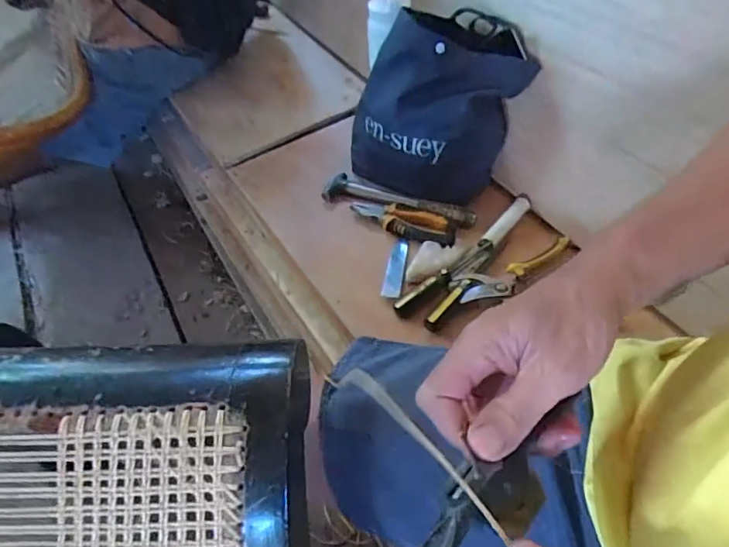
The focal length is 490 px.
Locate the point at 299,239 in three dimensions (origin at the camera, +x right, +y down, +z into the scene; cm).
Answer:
(-9.4, -5.0, 71.9)

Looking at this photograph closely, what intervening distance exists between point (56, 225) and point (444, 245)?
0.995 metres

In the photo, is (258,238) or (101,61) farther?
(101,61)

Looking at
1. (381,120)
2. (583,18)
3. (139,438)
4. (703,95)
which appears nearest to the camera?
(139,438)

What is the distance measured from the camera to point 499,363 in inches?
11.04

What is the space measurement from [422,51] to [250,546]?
0.559 meters

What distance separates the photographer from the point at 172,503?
1.151 feet

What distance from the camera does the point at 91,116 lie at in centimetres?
103.0

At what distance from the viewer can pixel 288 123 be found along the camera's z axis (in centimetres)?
92.2

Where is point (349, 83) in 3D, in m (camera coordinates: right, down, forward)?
(-0.030, -0.375, 0.977)

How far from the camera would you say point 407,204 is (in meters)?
0.733

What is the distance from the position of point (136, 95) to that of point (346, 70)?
1.382ft

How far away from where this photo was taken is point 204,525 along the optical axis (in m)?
0.349

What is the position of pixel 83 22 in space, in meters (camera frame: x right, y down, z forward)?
(-0.535, -0.478, 0.945)

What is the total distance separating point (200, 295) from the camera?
3.497ft

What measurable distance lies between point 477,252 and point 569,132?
19.1 cm

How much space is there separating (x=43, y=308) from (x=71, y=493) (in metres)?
0.831

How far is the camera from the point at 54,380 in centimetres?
38.4

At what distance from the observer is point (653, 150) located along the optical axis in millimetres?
537

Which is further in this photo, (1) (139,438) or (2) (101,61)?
(2) (101,61)

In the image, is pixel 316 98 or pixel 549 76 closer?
pixel 549 76

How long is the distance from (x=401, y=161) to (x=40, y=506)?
557 mm

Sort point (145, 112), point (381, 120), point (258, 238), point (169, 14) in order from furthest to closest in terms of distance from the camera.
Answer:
point (145, 112)
point (169, 14)
point (258, 238)
point (381, 120)
